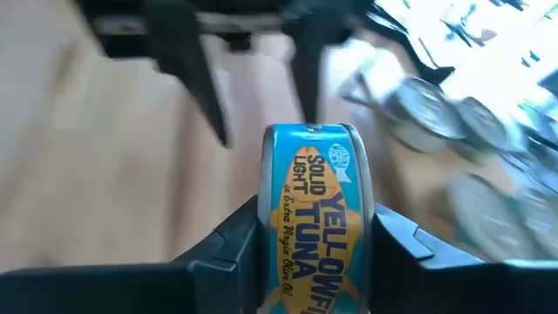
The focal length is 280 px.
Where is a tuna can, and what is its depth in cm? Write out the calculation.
Location: (314, 201)
Edge pixels: (259, 218), (370, 218)
Span in pixels = 370 − 259 = 111 px
Physical span ≈ 3.2 cm
Depth = focal length × physical span ÷ span in pixels = 280 × 3.2 ÷ 111 = 8.1 cm
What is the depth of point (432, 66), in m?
0.512
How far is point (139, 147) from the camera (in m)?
0.225
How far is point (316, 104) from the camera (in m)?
0.168
